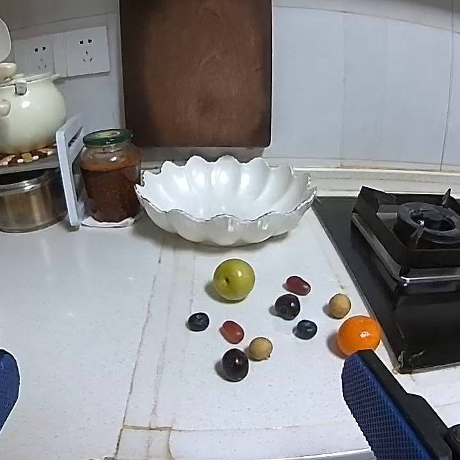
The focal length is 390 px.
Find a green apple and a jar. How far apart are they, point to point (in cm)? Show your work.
Green apple: pixel (234, 279), depth: about 43.4 cm
Jar: pixel (110, 175), depth: about 61.2 cm
Gap in the image plane: about 22.6 cm
Depth gap = 61.2 - 43.4 = 17.8 cm
Straight-line distance = sqrt(gap in the image plane^2 + depth gap^2) = sqrt(22.6^2 + 17.8^2) = 28.8 cm
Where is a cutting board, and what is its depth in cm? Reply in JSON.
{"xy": [196, 43], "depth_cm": 62.7}
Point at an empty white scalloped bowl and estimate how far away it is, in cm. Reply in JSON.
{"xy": [225, 199], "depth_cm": 70.9}
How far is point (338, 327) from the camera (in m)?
0.397
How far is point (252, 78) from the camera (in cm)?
64.8
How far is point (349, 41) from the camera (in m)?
0.625
